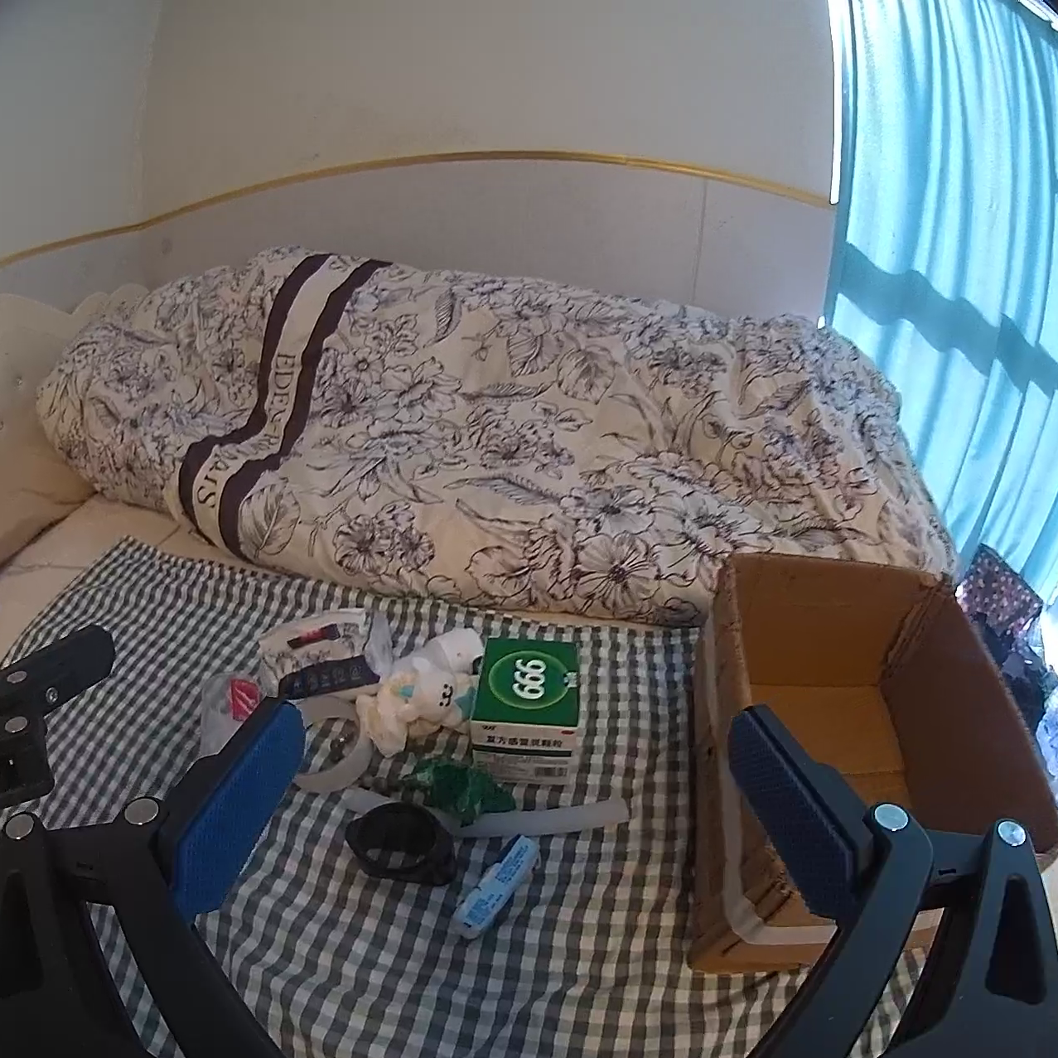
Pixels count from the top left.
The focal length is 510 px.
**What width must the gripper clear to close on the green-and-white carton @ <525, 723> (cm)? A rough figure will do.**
7 cm

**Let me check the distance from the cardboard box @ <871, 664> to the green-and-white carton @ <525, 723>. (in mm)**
341 mm

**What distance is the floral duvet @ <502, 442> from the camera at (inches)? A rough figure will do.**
25 in

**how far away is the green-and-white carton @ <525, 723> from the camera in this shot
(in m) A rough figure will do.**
0.34 m

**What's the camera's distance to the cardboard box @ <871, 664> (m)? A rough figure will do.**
0.40 m

